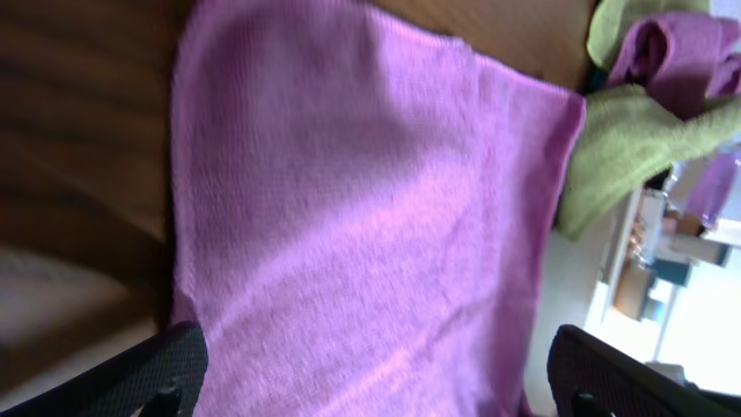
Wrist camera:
Input: how far in front of the tool tip is the purple cloth at [372, 148], along the approach
Answer in meters. Digits only.
Output: 0.077
Input: which way in the cam pic up or down so the jaws face the purple cloth at [372, 148]
Output: up
